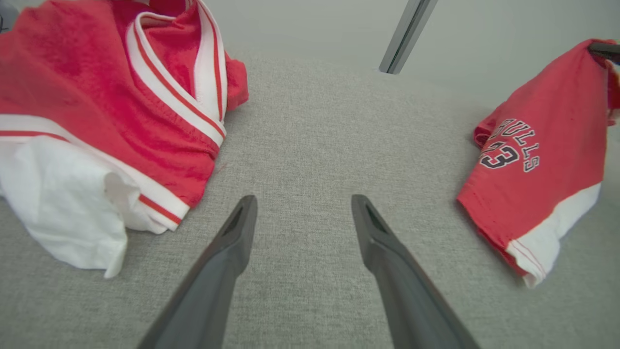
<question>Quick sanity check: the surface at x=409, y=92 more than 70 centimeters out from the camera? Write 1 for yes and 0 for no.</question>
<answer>0</answer>
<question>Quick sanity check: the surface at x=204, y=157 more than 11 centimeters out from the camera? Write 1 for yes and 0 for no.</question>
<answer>1</answer>
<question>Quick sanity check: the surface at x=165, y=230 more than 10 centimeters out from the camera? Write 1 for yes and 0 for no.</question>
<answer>1</answer>
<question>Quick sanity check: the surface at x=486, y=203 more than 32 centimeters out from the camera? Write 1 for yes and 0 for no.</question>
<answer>0</answer>
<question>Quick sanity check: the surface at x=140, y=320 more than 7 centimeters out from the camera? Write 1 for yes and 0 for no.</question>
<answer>1</answer>
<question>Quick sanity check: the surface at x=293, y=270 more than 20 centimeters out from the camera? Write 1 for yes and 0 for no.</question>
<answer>0</answer>
